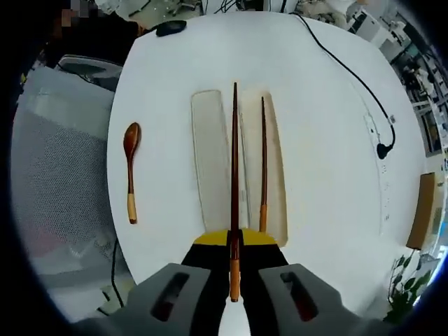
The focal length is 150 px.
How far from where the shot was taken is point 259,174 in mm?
206

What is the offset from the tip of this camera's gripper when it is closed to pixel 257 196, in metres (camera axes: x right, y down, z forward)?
(0.026, -0.008, 0.074)

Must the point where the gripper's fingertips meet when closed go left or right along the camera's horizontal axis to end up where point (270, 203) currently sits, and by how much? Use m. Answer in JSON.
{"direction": "right", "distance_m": 0.044}

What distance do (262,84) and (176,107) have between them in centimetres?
16.1

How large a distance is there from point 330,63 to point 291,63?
131 mm

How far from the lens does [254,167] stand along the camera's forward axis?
0.210m

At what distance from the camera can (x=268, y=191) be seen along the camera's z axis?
0.664 feet

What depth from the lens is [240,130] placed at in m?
0.224

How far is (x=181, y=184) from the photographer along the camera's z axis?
0.216 metres

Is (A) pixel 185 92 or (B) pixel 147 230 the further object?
(A) pixel 185 92

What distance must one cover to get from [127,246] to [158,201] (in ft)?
0.437

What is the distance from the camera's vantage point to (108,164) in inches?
8.85

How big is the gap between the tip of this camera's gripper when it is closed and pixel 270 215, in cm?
8.3

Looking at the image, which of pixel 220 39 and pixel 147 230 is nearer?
pixel 147 230

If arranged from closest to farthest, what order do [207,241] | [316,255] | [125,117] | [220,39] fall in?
[207,241] < [316,255] < [125,117] < [220,39]

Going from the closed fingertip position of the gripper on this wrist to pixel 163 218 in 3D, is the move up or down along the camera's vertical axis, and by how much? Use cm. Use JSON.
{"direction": "down", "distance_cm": 3.3}

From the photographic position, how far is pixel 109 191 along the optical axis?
0.216 m

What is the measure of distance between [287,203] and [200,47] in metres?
0.370

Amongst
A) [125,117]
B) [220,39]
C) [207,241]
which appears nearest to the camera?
[207,241]

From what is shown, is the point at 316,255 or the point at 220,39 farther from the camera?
the point at 220,39

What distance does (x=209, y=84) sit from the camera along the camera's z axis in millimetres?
242

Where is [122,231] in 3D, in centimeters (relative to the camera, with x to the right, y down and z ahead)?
(-21.0, 13.2, 20.4)

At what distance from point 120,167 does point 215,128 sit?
0.196 metres

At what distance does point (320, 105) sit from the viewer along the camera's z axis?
0.754 ft

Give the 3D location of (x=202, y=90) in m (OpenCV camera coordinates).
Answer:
(-0.053, -0.133, 0.240)

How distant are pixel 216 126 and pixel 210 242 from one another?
0.585ft

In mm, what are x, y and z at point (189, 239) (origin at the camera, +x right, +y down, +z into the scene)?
(-65, 118, 203)
